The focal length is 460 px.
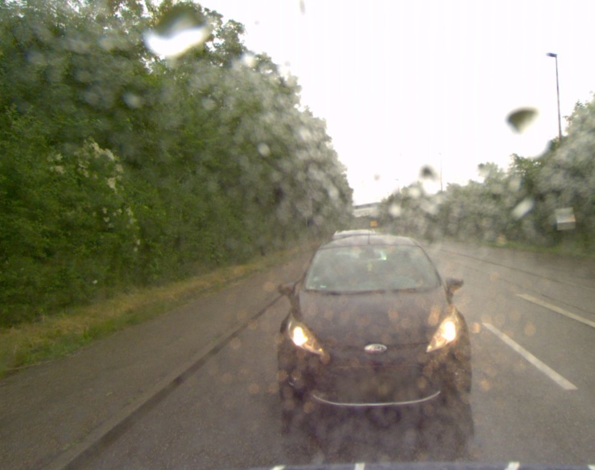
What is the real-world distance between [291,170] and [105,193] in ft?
67.1

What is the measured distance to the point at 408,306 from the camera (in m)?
4.26

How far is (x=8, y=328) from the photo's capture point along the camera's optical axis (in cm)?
754

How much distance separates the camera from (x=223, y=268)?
1735 cm

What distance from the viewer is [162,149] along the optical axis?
41.1 ft

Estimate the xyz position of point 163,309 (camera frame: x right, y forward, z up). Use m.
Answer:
(-2.71, 10.12, -1.57)

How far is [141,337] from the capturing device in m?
8.17

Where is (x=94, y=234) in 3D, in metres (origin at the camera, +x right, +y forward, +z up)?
(-3.92, 9.77, 0.01)

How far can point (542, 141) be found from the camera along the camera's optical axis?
27693 millimetres

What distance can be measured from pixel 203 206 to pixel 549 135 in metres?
23.4

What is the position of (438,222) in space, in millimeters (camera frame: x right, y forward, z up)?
(18939, 58181, 1602)

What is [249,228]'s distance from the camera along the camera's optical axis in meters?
20.5

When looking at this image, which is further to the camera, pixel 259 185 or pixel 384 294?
pixel 259 185

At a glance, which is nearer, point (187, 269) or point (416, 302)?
point (416, 302)

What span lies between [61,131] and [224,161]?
1121 centimetres

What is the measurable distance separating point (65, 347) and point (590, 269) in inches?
578

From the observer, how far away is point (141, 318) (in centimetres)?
900

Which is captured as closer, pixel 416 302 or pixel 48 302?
pixel 416 302

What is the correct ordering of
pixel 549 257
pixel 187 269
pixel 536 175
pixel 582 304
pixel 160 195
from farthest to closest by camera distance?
pixel 536 175 → pixel 549 257 → pixel 187 269 → pixel 160 195 → pixel 582 304

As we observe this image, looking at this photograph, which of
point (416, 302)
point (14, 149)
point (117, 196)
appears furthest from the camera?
point (117, 196)

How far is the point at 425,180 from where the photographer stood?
71.5 m

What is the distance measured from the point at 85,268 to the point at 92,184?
5.35 ft

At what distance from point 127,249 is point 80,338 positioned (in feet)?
10.4
